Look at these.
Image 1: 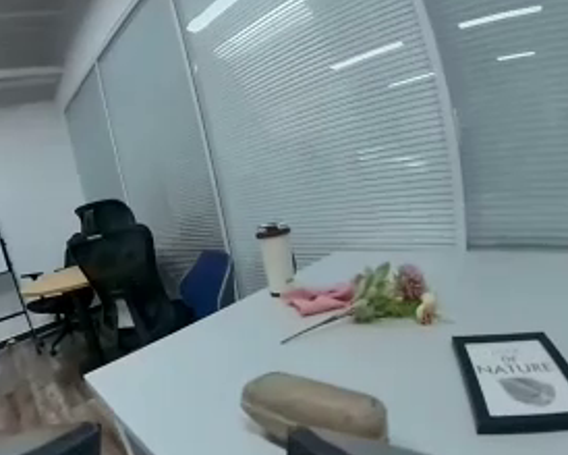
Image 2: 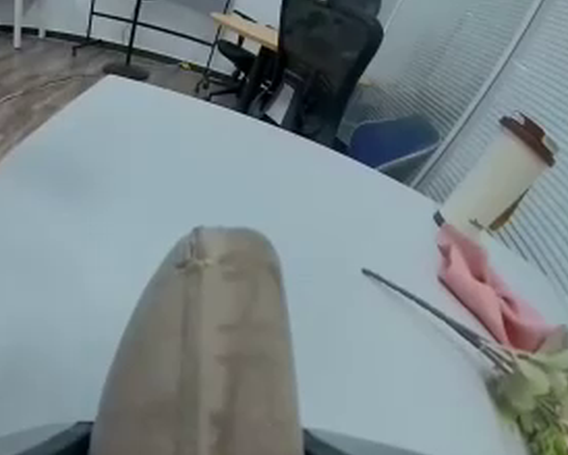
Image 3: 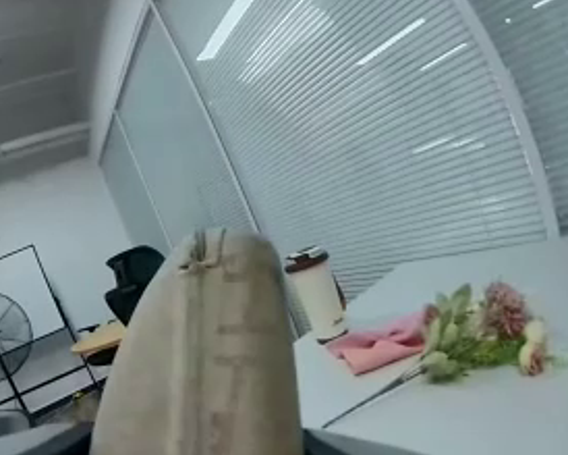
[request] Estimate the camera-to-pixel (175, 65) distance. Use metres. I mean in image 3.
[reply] About 1.55 m.
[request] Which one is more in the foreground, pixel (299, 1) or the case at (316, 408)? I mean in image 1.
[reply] The case at (316, 408).
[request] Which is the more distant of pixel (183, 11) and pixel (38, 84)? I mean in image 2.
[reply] Pixel (183, 11).
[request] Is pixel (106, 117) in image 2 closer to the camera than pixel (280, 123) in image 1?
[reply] Yes.
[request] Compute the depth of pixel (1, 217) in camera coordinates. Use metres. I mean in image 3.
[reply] About 2.37 m.
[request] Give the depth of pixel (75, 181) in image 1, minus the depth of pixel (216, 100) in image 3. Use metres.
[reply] 1.48 m.
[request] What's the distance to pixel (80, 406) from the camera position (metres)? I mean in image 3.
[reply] About 2.21 m.
